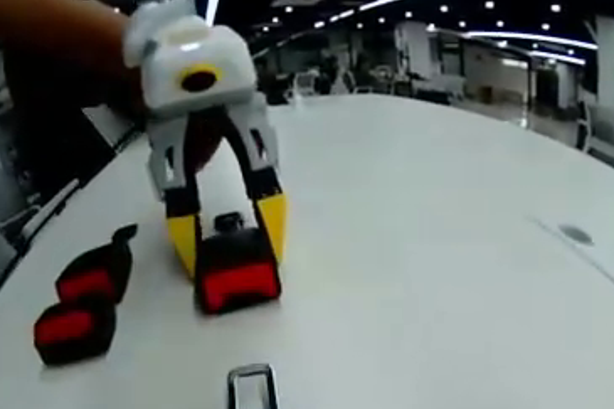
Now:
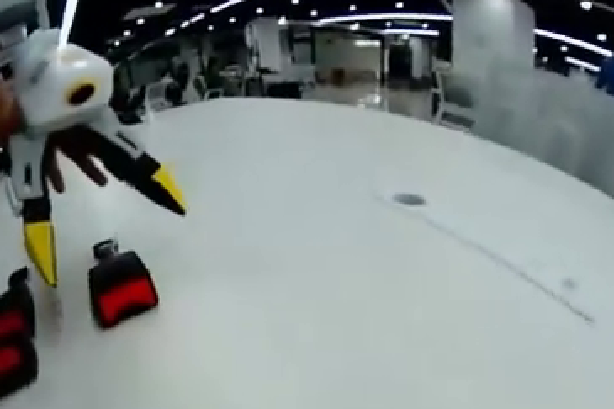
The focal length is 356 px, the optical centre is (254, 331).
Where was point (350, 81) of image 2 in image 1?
[498, 101]
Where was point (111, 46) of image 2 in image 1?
[260, 31]
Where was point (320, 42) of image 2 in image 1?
[469, 56]
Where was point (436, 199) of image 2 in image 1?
[599, 240]
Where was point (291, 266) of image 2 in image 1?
[445, 284]
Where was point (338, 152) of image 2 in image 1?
[496, 166]
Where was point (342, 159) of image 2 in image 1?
[500, 173]
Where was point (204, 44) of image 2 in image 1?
[354, 40]
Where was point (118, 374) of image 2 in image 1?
[205, 374]
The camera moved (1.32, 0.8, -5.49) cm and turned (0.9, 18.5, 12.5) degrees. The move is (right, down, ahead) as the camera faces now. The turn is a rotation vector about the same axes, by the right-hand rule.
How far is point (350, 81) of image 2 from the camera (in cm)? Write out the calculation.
Match in image 1: (498, 101)
Lens distortion: too large to triangulate
Depth ≈ 478.5 cm
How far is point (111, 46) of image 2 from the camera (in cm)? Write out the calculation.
Match in image 1: (260, 31)
Lens distortion: too large to triangulate
Depth ≈ 442.5 cm
